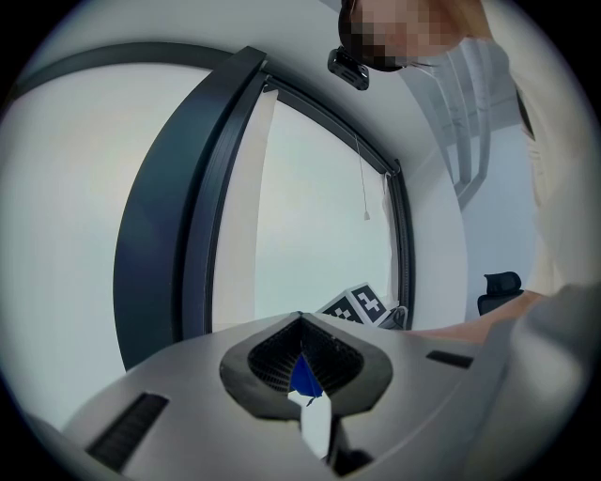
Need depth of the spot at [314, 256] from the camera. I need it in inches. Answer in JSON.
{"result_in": 15.1}
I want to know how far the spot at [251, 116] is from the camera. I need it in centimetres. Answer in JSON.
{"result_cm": 31.8}
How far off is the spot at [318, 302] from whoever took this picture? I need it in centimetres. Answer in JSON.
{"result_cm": 37.3}
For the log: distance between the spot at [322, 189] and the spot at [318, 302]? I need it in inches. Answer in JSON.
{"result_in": 13.5}
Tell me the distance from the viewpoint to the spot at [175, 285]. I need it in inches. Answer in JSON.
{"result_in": 5.3}
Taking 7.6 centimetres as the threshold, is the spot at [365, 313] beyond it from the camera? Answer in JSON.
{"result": true}
